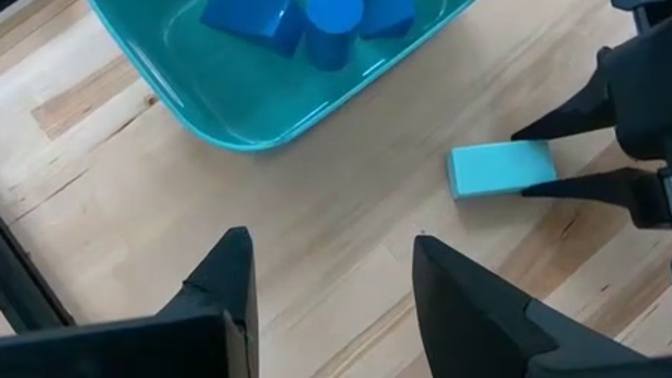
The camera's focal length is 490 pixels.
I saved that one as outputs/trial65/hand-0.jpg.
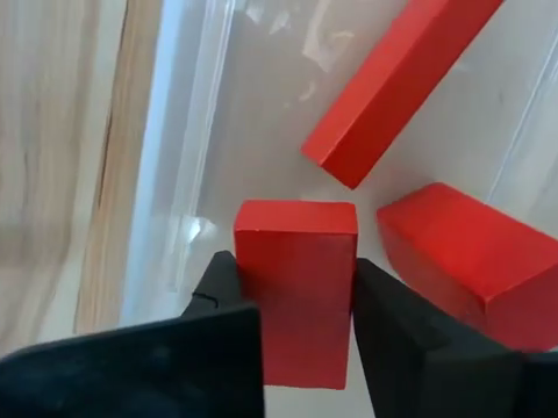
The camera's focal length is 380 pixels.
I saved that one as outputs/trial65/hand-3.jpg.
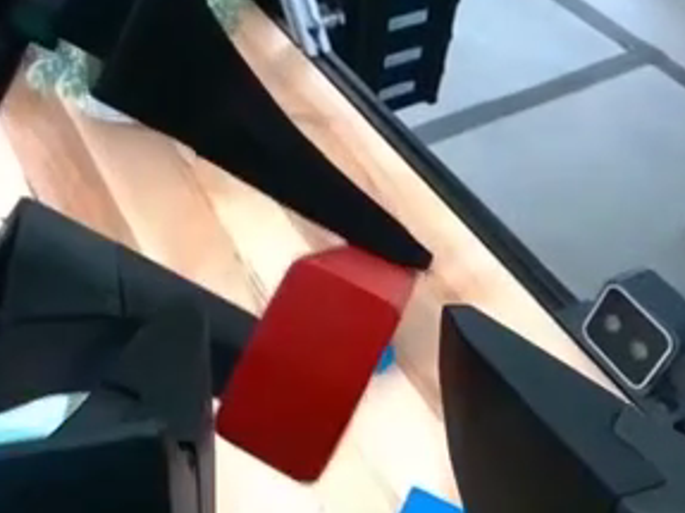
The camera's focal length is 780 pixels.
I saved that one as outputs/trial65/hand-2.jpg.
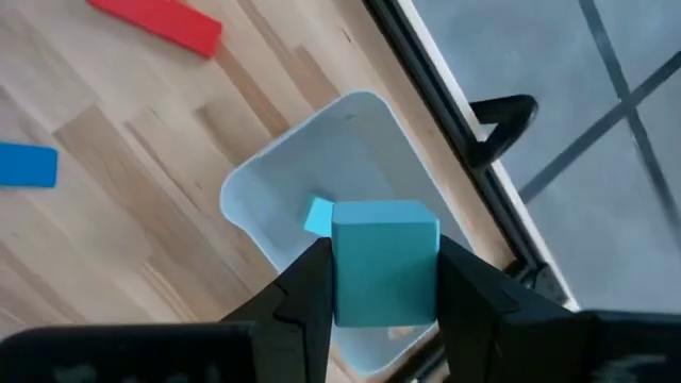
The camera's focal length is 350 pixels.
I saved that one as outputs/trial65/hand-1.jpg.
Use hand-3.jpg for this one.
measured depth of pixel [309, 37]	12.4 centimeters.
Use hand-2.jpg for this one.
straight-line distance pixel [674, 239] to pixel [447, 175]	138.6 centimeters.
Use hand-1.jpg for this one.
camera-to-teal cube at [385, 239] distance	9.3 centimeters.
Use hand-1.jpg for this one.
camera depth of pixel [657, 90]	165.9 centimeters.
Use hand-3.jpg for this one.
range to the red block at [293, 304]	9.8 centimeters.
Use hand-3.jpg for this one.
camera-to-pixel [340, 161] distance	11.2 centimeters.
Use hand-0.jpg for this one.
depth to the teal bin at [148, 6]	28.6 centimeters.
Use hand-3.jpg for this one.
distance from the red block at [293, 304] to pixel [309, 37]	8.6 centimeters.
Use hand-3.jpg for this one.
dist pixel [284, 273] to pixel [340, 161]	3.9 centimeters.
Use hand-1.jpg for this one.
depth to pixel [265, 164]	30.9 centimeters.
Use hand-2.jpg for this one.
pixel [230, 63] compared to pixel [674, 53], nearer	Pixel [230, 63].
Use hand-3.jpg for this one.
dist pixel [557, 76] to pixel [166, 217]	16.4 centimeters.
